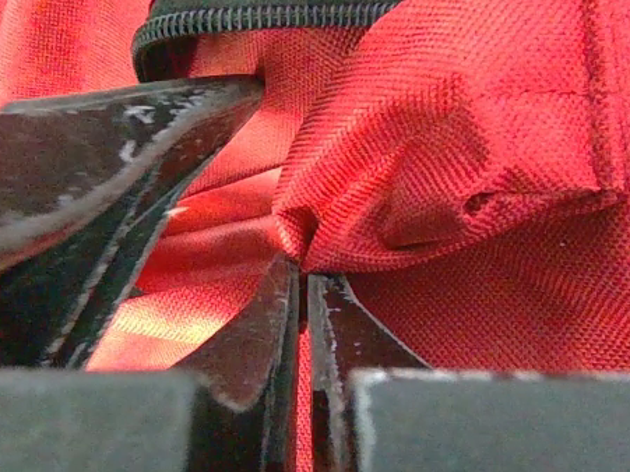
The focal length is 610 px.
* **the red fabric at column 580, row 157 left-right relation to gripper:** right
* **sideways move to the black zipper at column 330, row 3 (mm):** right by 5
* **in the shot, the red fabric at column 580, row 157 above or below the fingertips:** above
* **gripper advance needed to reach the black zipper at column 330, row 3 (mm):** 11
